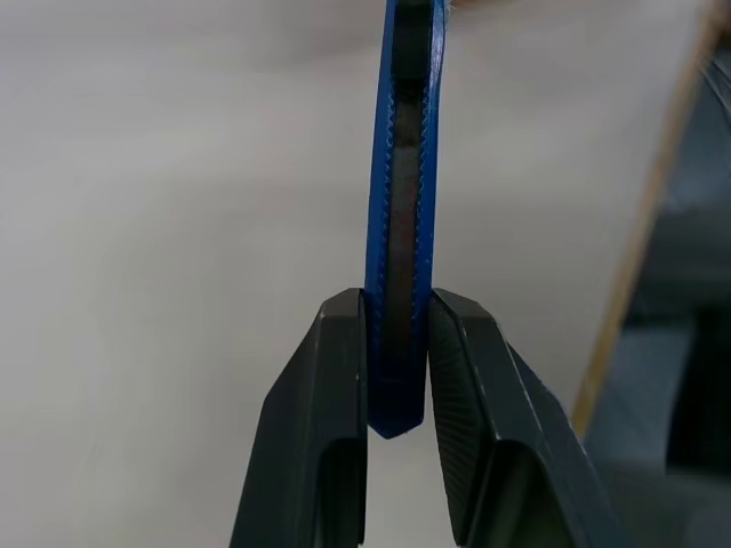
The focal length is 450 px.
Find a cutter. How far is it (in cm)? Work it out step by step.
Pixel: (402, 230)
Endpoints: (369, 216), (434, 220)
Span in the image = sqrt((434 - 369)**2 + (220 - 216)**2) = 65 px
Real span ~ 1.3 cm
Depth = focal length * real span / span in the image = 450 * 1.3 / 65 = 9.0 cm
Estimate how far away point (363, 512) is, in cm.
6.5
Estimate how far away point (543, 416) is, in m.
0.061
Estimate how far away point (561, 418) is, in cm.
6.1
